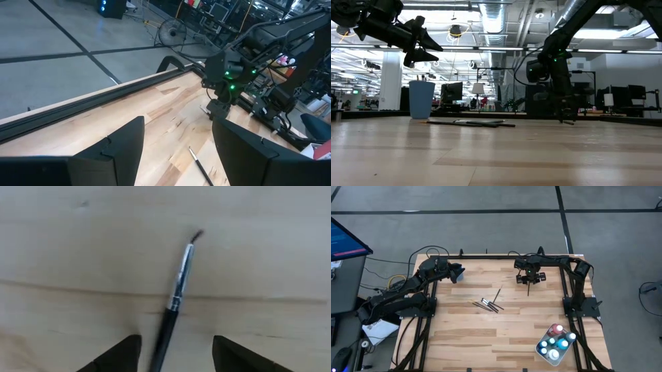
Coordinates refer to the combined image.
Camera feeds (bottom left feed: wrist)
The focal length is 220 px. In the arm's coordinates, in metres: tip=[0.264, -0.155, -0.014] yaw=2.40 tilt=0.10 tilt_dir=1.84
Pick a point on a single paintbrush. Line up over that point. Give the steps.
Single paintbrush: at (171, 312)
Where the gripper would land: (176, 343)
Error right in the picture ≈ -0.003 m
Error up in the picture ≈ 0.018 m
Picture right, in the arm's axes = (cos(yaw), sin(yaw)) = (cos(2.40), sin(2.40)) = (-0.737, 0.675)
Picture up, in the arm's axes = (-sin(yaw), cos(yaw)) = (-0.675, -0.737)
Move = error right * picture right + error up * picture up = -0.003 * (-0.737, 0.675) + 0.018 * (-0.675, -0.737) = (-0.010, -0.015) m
Goal = tip + move = (0.264, -0.155) + (-0.010, -0.015) = (0.254, -0.170) m
Length of the move = sqrt((-0.010)^2 + (-0.015)^2) = 0.018 m
Lined up to begin with (within 0.02 m)? 0.018 < 0.02, so yes
